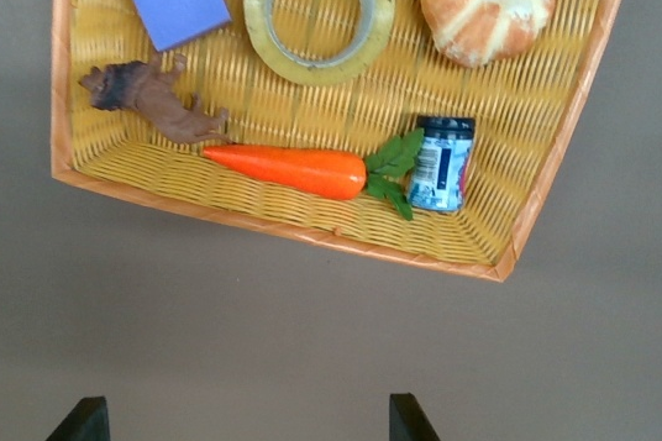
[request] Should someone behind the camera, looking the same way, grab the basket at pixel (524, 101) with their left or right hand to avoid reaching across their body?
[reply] right
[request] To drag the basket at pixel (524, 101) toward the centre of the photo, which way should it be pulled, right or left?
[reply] left
